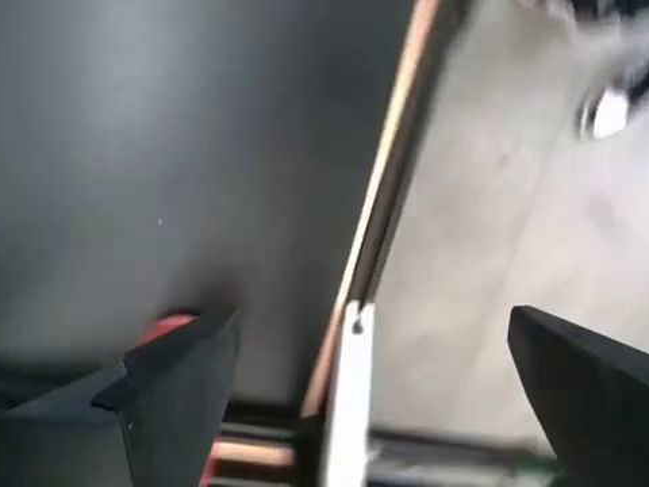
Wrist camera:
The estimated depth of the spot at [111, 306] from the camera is 31.8 centimeters.
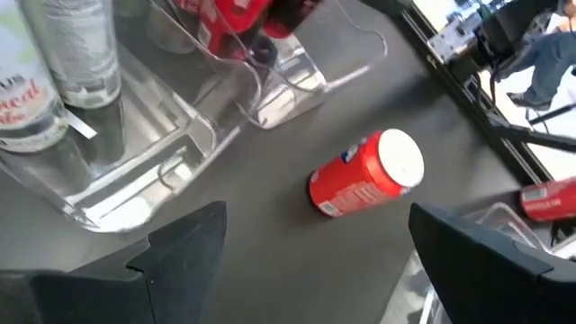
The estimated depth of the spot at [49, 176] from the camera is 24.8 centimeters.
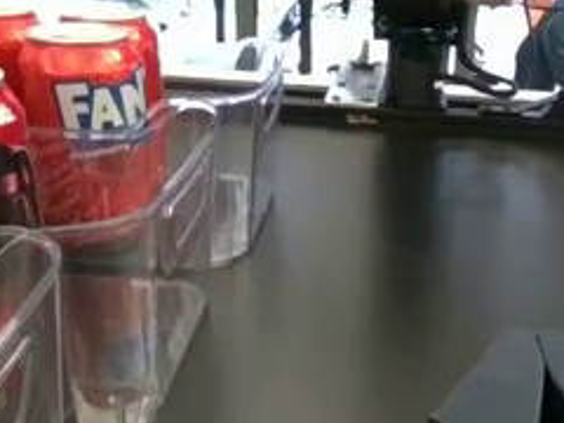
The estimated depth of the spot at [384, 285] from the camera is 49.7 centimeters.
